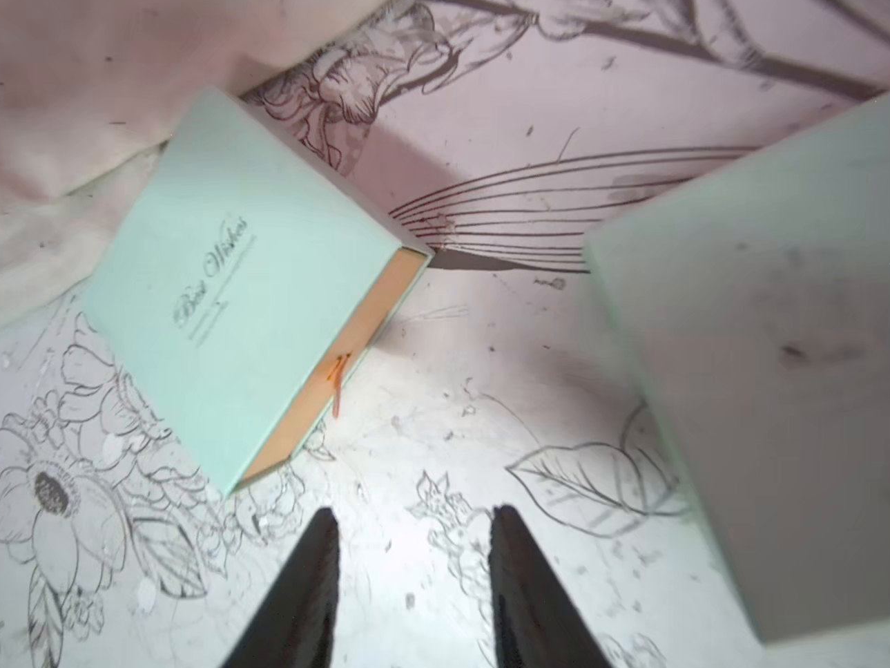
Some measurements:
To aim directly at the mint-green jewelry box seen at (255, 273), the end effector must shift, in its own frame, up.
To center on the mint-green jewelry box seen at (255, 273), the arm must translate left.
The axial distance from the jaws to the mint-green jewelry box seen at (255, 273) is 6.7 centimetres.
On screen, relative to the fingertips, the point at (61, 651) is lower.
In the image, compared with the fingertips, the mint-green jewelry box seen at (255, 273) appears higher.
